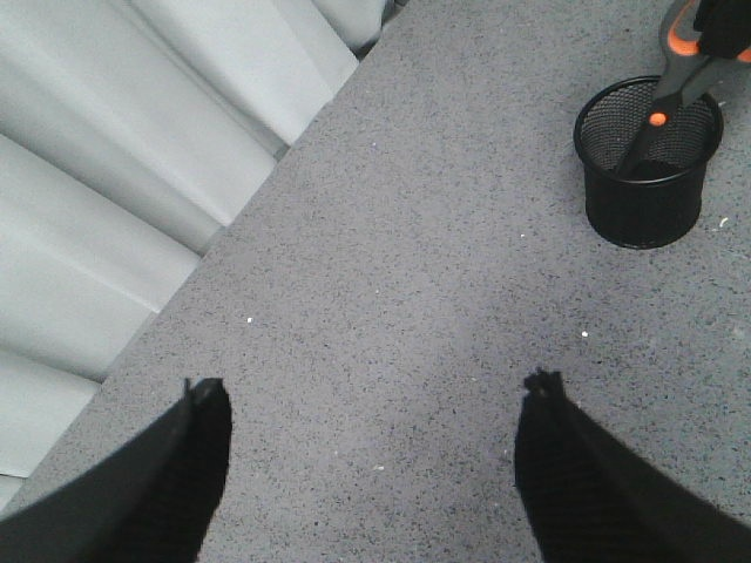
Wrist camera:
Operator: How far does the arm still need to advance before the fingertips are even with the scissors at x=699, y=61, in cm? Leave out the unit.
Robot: 25.8
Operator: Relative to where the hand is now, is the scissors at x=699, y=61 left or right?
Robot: right
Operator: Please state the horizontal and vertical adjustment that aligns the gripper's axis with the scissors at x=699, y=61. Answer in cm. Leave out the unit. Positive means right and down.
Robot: 19.2, -6.0
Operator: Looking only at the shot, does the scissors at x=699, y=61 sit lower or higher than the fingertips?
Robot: higher
